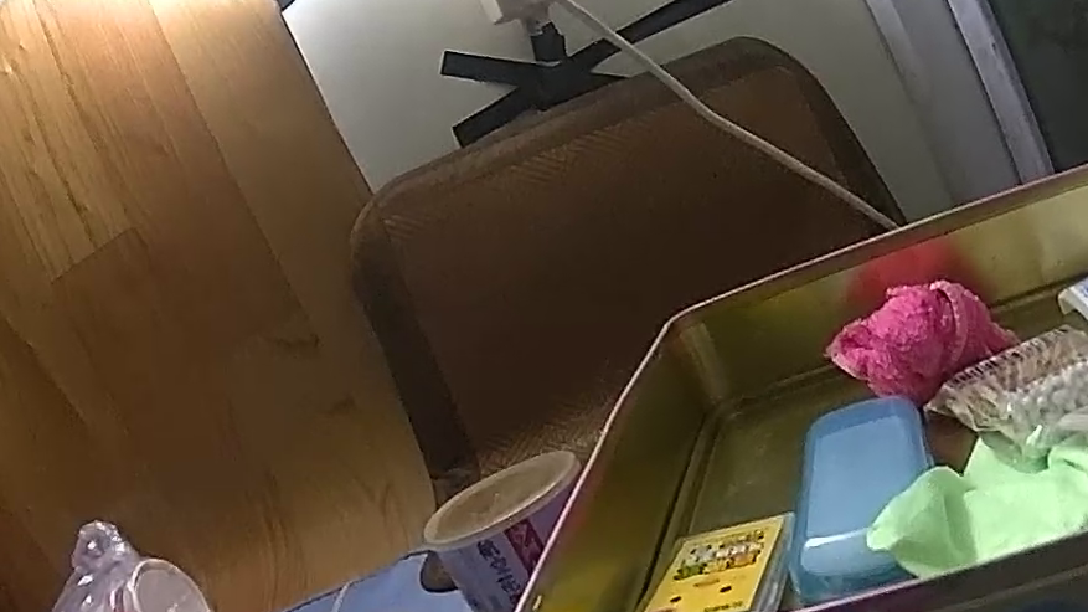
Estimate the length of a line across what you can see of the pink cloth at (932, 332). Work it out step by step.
Actual size ≈ 6.6 cm
Edge pixels: (868, 387), (977, 294)
Size in pixels = √((977 - 868)² + (387 - 294)²) = 143 px
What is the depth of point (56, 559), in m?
0.670
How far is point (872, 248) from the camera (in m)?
0.468
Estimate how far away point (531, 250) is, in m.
0.628
